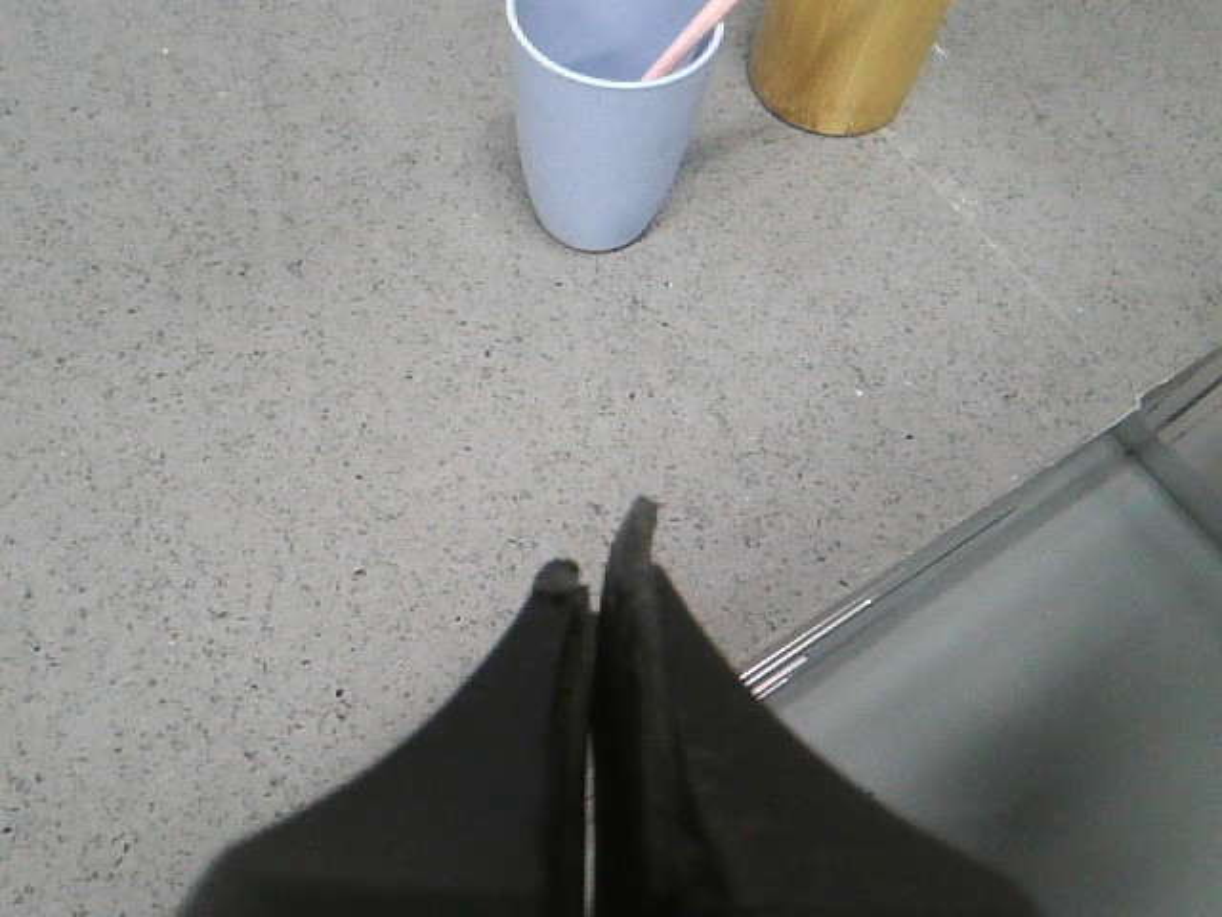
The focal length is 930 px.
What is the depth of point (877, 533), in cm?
36.2
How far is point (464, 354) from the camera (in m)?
0.385
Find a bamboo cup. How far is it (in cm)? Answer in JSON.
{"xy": [833, 62], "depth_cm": 42.9}
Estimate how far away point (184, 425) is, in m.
0.359
